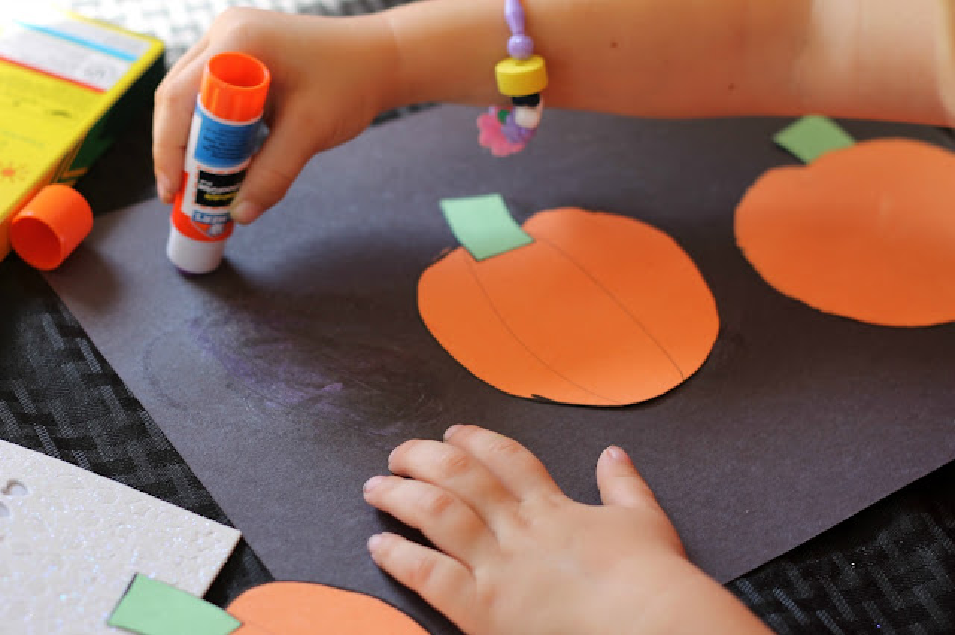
| range to the orange paper pumpkin cutout at (573, 312) (inches) | 20.1 |
| measured depth of the glue stick at (217, 160) (inches) | 18.7 |
| farther item, the orange glue stick cap at (51, 227) vs the spot at pixel (751, 185) | spot at pixel (751, 185) |
| the spot at pixel (581, 3) depth estimate (inches) | 20.6 |
